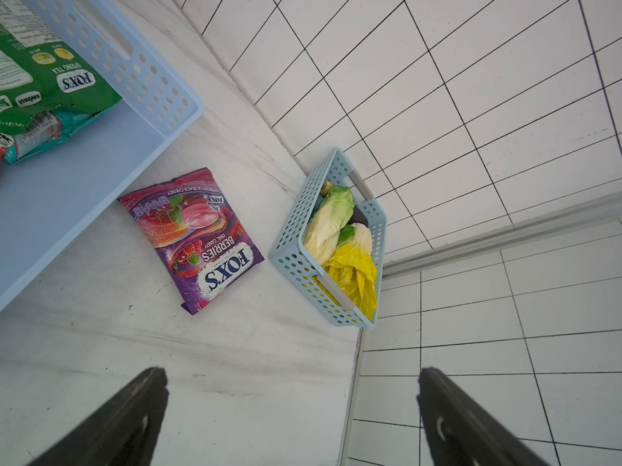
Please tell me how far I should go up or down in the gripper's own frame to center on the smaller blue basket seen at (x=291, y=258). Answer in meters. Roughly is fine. down: 0.12 meters
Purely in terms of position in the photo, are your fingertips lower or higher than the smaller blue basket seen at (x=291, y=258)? lower
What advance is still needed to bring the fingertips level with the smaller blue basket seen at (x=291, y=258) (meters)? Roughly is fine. 0.28 meters
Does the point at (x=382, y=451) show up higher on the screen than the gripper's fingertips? no
